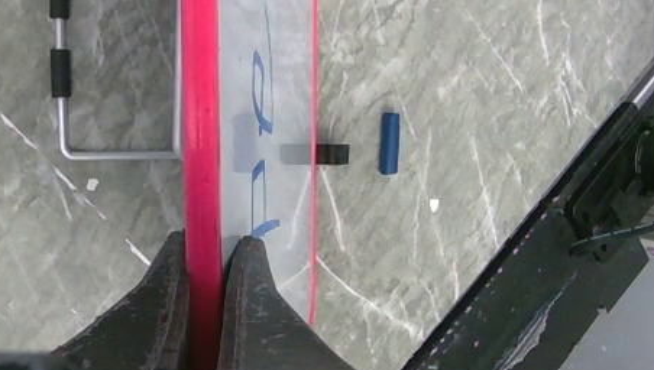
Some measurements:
Q: Is the separation between the spot at pixel column 349, row 70 and the camera under 170 mm? Format: JSON
A: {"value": false}
Q: Is the separation between the spot at pixel column 112, row 291 and the camera under 600 mm? Format: JSON
A: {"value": true}
Q: Is the separation between the spot at pixel column 28, row 166 and the camera under 200 mm? Format: JSON
A: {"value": false}
